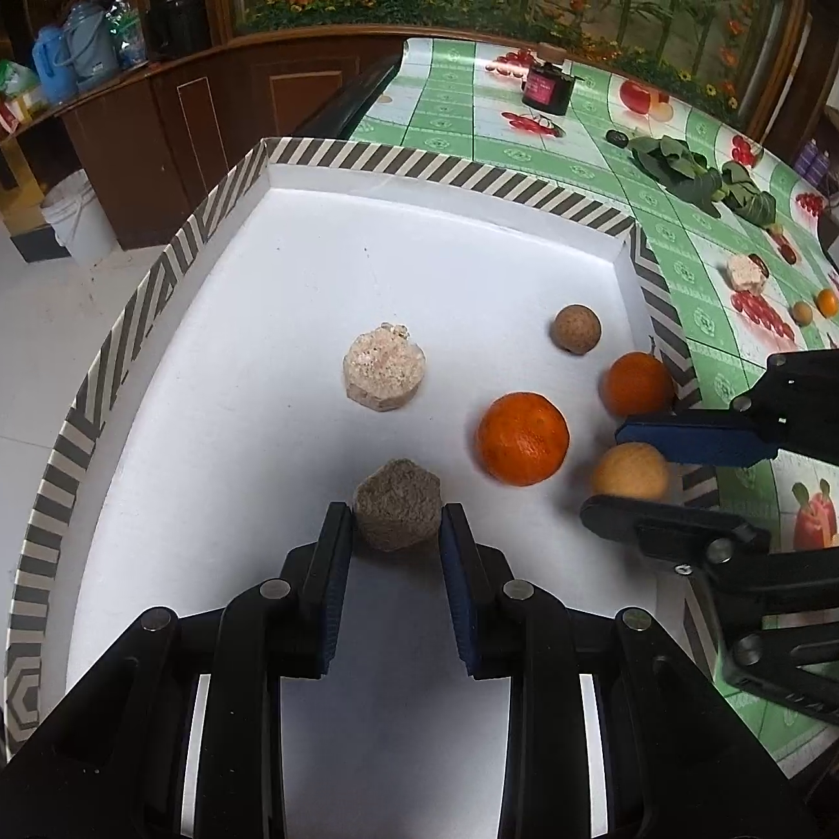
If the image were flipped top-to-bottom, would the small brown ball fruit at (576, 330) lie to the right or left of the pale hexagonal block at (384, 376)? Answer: right
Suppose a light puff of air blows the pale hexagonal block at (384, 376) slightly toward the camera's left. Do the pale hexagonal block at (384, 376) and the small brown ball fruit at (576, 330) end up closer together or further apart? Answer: further apart
